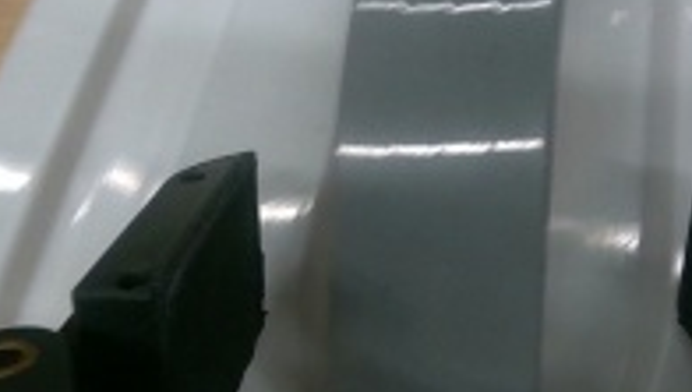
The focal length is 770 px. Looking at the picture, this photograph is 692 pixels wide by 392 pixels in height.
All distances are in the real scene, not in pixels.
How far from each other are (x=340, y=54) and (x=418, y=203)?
2.45 inches

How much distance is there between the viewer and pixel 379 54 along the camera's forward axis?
9.0 cm

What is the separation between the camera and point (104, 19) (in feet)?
0.50

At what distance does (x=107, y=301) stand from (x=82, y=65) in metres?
0.09

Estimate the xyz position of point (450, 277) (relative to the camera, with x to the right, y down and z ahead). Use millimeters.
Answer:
(12, 9, 87)

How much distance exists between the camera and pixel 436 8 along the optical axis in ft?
0.30

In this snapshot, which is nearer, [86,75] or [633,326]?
[633,326]

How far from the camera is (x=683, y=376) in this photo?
112mm

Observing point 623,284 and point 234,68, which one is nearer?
point 623,284

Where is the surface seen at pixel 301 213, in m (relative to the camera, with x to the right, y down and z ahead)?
(-0.007, 0.003, 0.129)

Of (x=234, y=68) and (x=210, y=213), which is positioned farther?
(x=234, y=68)

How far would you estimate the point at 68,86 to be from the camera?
0.14 meters

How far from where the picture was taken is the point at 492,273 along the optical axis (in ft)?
0.28

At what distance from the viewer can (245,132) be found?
0.14 meters

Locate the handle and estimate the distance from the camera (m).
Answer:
(464,107), 0.087 m

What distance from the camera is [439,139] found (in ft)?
0.28

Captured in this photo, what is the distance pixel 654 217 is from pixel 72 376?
9.4 cm
